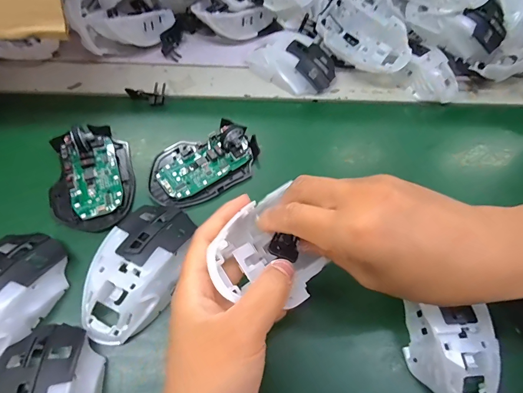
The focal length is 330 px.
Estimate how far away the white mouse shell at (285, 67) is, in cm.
39.5
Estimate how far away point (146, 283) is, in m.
0.245
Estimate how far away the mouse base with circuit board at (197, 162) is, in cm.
32.6
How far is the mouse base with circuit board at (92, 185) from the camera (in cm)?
30.8
